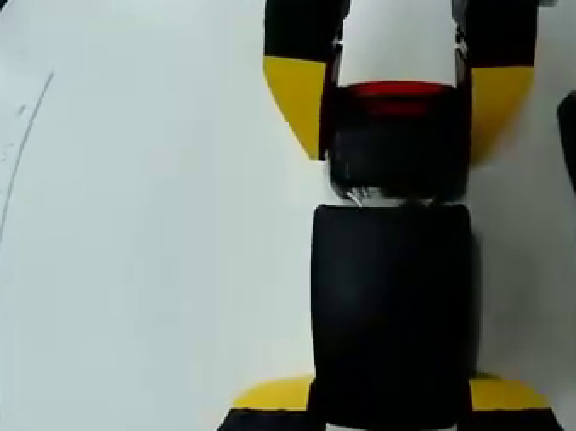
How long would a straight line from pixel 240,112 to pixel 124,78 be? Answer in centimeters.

roughly 10.9 centimeters

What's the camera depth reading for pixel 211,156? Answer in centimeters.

17.7 centimeters.

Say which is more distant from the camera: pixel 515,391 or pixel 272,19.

Pixel 272,19, I'd say.

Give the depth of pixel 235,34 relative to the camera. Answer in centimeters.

Estimated at 19.8 centimeters.

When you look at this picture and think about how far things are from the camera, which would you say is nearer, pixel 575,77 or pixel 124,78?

Pretty sure it's pixel 575,77.

